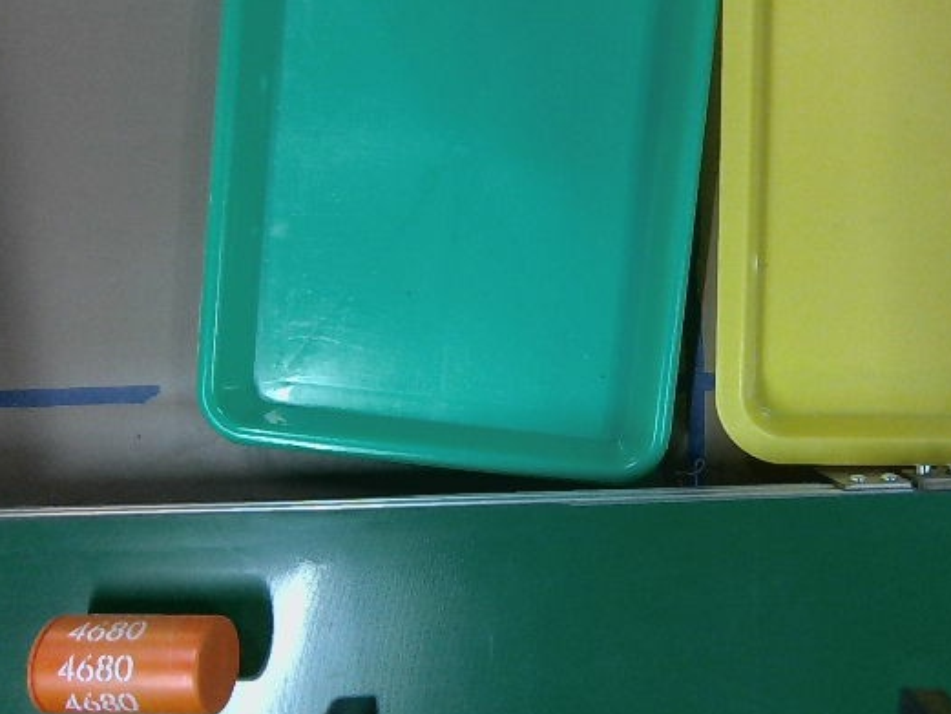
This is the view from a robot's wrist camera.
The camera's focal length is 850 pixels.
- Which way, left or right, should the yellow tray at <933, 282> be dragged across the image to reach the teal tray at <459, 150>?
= left
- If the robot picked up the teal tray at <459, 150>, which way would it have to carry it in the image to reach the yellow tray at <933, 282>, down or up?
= down
